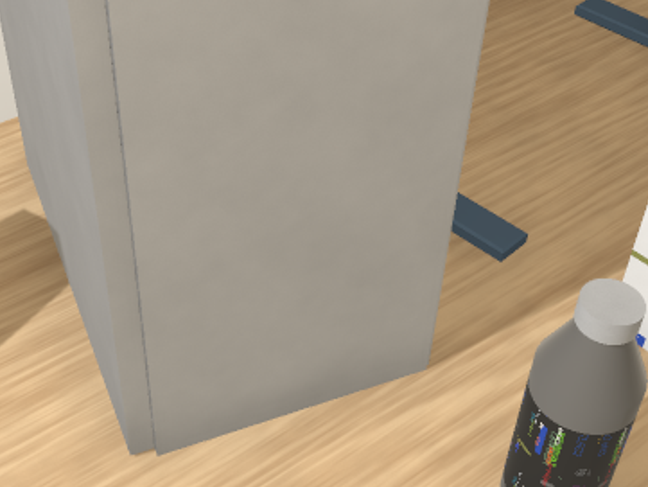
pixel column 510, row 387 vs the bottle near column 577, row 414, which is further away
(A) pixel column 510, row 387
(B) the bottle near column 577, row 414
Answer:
A
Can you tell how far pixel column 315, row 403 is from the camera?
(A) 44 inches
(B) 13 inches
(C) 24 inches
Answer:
C
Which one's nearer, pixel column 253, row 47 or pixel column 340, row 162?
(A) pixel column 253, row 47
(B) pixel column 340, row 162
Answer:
A
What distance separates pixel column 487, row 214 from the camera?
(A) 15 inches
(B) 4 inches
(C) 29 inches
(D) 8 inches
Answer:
C
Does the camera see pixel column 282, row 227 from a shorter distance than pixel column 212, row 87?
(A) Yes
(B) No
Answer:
B
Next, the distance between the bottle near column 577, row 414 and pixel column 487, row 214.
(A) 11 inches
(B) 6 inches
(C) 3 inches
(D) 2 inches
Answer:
A
